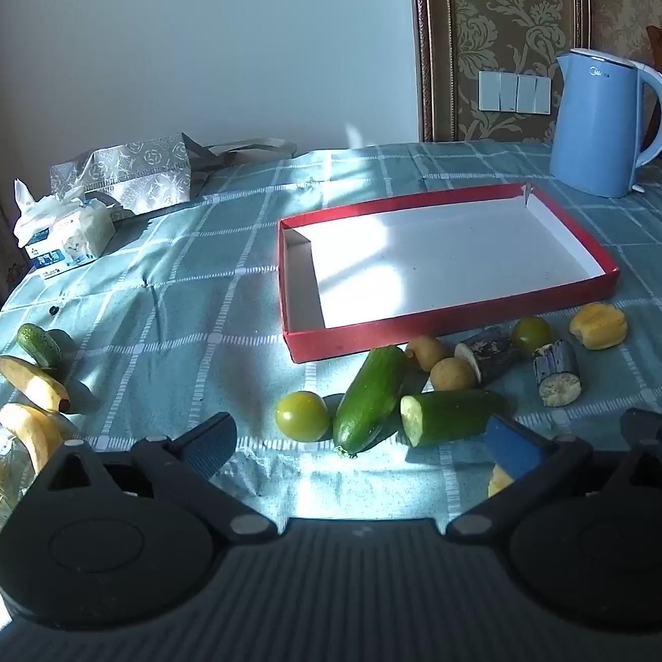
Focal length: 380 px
- If crop_x is updated from the green tomato at (301, 414)'s center x to the cucumber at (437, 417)'s center x, does the crop move toward the right or left?
- right
- Where, left or right, would the blue kettle be in a top-bottom flipped copy of the picture?
- right
- Suppose the image is rotated so its right edge becomes the top edge. Would the blue kettle be above or below the green tomato at (301, 414)?
- above
- Someone facing the camera is told to glance toward the cucumber. With 12 o'clock straight ahead, should they glance nearer 3 o'clock or 9 o'clock?
- 9 o'clock
- If the camera faces along -z, as in OpenGL, which would have the larger z coordinate, the blue kettle or the cucumber?
- the cucumber
